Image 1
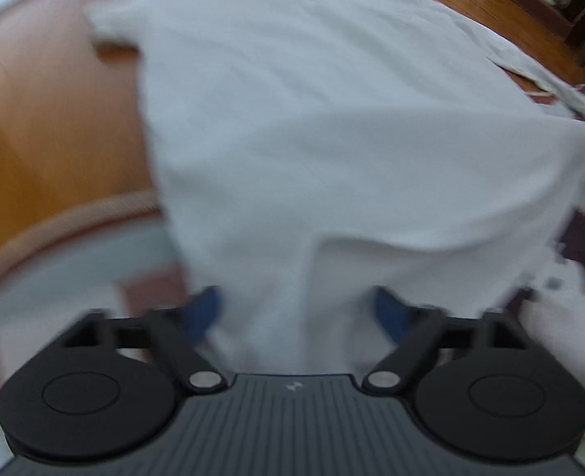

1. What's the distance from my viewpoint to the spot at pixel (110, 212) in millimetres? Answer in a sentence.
In this image, the depth of the spot at pixel (110, 212) is roughly 180mm.
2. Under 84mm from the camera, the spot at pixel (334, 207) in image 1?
no
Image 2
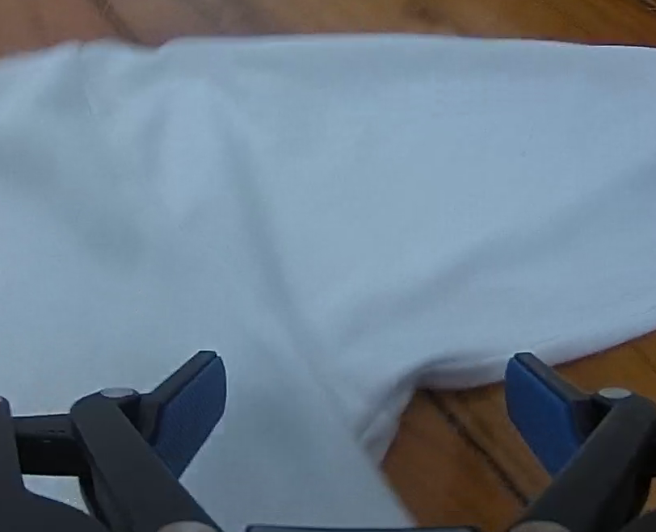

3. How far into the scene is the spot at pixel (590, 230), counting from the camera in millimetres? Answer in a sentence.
The spot at pixel (590, 230) appears at a camera distance of 199mm.
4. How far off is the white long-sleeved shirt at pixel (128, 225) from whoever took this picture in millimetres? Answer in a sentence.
The white long-sleeved shirt at pixel (128, 225) has a depth from the camera of 202mm.
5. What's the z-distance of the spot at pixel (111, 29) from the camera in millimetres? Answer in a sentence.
From the viewpoint of this photo, the spot at pixel (111, 29) is 286mm away.
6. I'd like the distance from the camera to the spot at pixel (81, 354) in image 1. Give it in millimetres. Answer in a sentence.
The image puts the spot at pixel (81, 354) in image 1 at a depth of 61mm.
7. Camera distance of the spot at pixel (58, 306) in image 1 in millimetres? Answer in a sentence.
The depth of the spot at pixel (58, 306) in image 1 is 150mm.
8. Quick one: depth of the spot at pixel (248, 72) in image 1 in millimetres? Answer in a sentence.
The range from the camera to the spot at pixel (248, 72) in image 1 is 223mm.
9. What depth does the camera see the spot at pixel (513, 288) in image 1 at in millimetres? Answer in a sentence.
In camera coordinates, the spot at pixel (513, 288) in image 1 has a depth of 164mm.
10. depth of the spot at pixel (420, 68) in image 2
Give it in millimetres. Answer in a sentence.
Looking through the camera, the spot at pixel (420, 68) in image 2 is about 246mm away.
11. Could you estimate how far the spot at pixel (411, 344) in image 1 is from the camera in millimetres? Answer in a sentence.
The distance from the camera to the spot at pixel (411, 344) in image 1 is 77mm.
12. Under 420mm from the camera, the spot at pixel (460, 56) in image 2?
yes
